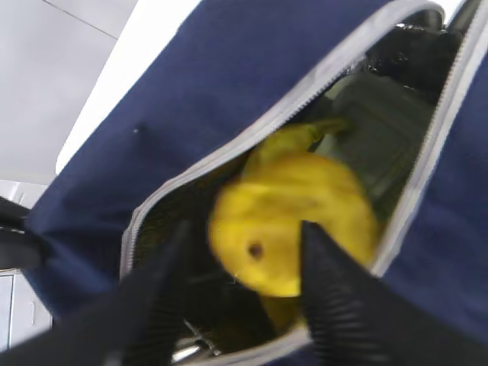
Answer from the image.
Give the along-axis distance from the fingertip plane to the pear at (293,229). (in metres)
0.049
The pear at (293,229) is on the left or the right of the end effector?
right
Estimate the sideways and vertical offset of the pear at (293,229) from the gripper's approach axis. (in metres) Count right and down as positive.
(0.026, 0.027)
